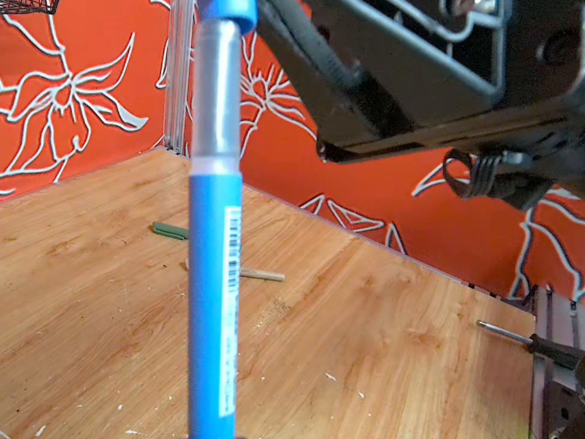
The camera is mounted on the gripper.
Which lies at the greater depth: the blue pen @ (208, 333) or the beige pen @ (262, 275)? beige pen
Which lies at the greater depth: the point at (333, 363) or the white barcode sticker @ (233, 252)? point at (333, 363)
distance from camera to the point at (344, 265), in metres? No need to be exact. 0.63
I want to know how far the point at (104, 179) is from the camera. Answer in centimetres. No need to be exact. 68
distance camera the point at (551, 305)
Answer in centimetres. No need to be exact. 67
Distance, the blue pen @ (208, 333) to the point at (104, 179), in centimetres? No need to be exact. 69
